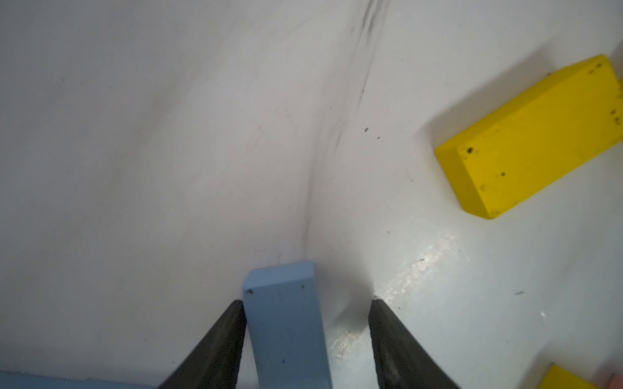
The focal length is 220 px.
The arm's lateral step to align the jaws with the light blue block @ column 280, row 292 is 1.1 cm to the left.
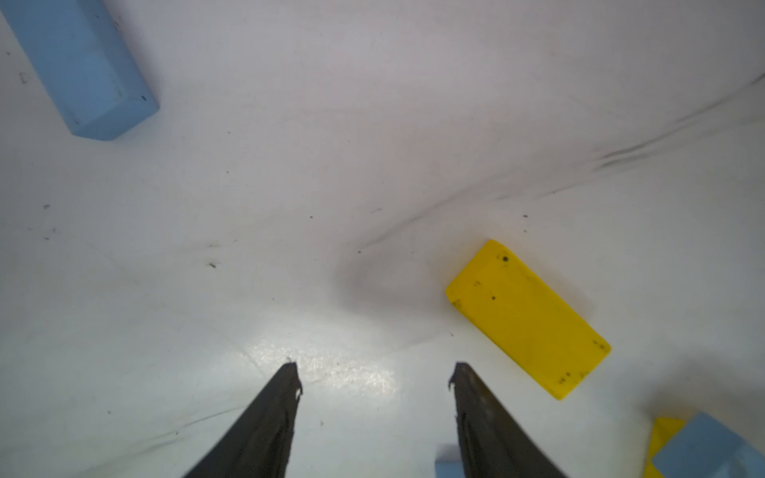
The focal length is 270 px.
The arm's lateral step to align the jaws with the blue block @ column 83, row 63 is 10.9 cm to the left.
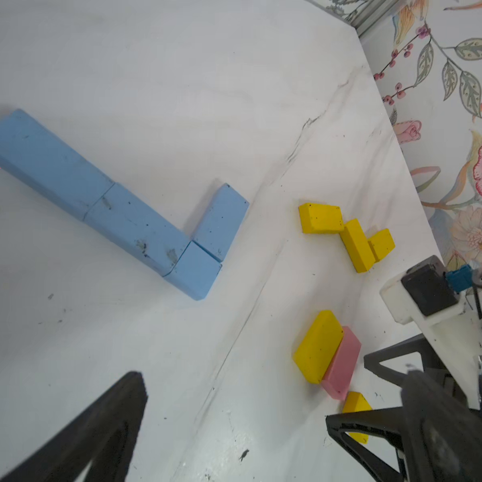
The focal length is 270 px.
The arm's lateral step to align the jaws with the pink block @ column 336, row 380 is 5.8 cm to the right.
